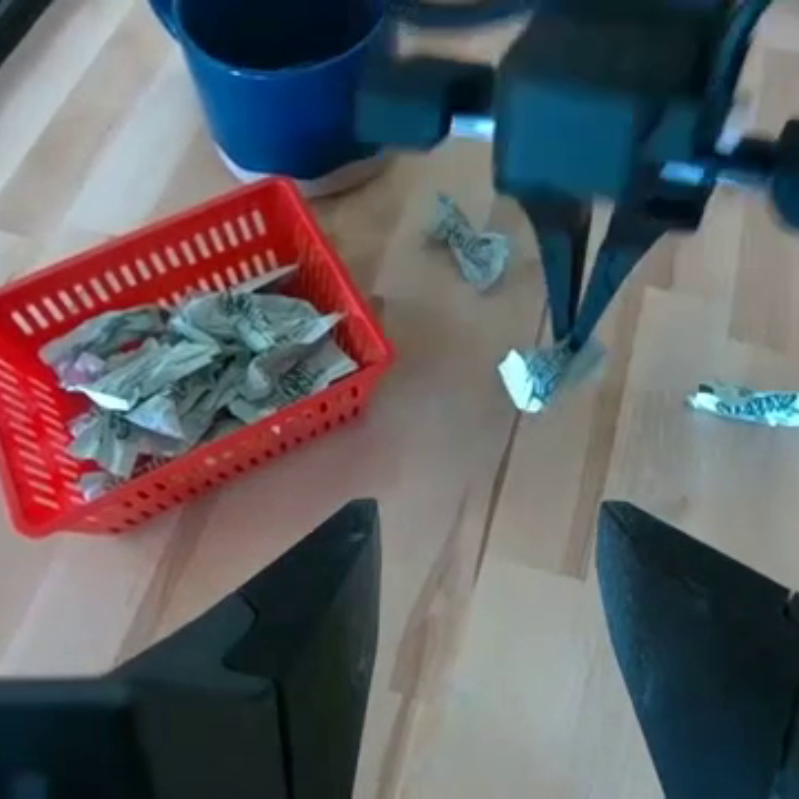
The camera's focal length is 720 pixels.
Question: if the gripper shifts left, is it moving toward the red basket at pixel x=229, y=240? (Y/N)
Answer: Y.

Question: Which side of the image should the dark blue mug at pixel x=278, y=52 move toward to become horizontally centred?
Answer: Right.

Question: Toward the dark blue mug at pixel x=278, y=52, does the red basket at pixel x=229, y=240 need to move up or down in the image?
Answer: Up.

